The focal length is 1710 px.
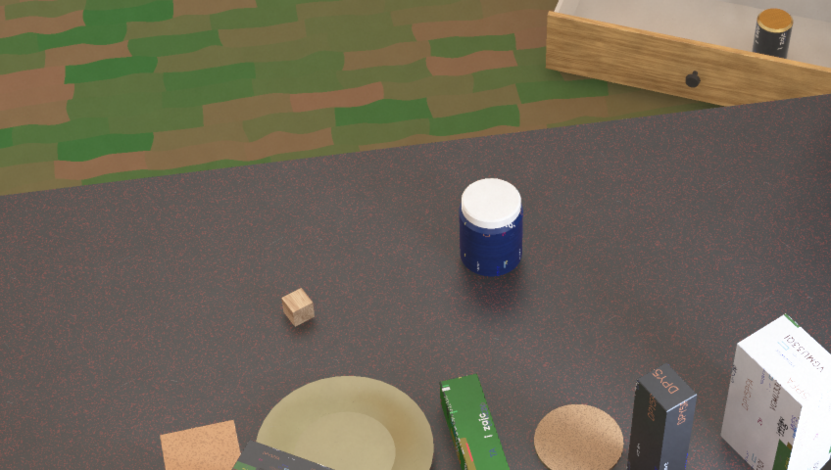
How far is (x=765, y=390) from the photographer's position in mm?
1748

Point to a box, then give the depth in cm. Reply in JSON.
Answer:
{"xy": [780, 399], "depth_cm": 173.2}

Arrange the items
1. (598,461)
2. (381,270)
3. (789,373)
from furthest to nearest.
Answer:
(381,270) → (598,461) → (789,373)

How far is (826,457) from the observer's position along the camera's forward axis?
183.2cm

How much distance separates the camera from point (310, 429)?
6.226 feet

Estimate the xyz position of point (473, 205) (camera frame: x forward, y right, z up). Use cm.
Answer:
(197.9, 6.7, 3.5)

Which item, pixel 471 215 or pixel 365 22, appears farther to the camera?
pixel 365 22

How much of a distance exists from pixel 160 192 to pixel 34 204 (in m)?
0.157

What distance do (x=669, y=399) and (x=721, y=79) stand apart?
1.552 metres

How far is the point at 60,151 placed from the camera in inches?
125.33

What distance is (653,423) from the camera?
5.632ft

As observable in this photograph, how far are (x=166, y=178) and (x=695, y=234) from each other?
66.4cm

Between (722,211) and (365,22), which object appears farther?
(365,22)

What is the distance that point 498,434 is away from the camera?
1890 millimetres

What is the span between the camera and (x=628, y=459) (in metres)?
1.811

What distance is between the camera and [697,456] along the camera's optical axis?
186.3 cm

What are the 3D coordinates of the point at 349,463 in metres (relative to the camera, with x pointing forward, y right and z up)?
(1.866, -0.072, -0.250)

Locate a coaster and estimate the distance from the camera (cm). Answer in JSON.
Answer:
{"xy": [578, 439], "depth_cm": 187.8}

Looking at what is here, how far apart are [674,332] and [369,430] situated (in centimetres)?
37.4
